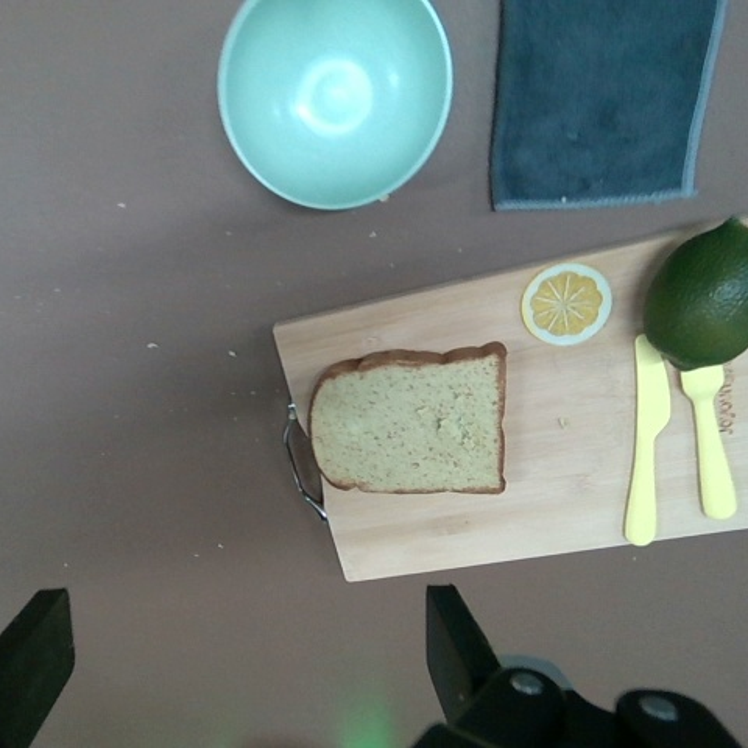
1. In a list sorted by increasing x-coordinate, would an object exactly at the image centre come before or after the lemon slice at (569, 299)? Format: JSON
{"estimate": "before"}
2. From the camera's view, which side of the bread at (402, 421) should I push, right or left, to slide it away from the lemon slice at (569, 299)? Format: JSON
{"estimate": "right"}
